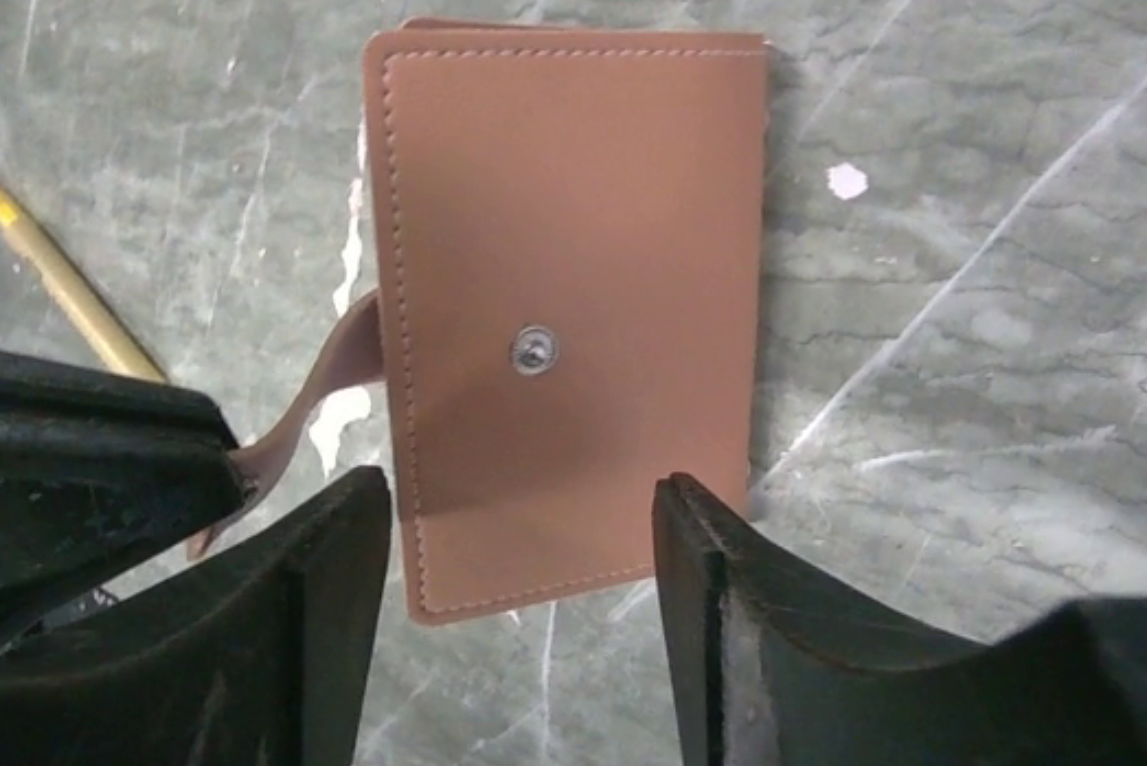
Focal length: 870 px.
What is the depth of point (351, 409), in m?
0.245
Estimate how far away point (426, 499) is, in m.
0.153
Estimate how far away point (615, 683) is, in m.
0.226
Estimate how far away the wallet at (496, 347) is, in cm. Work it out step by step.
Physical size ~ 10.5 cm
Edges: (485, 614), (511, 26)
Apparent size = sqrt((511 - 485)**2 + (614 - 26)**2) = 589 px
Distance = focal length * physical size / apparent size = 870 * 10.5 / 589 = 15.5 cm
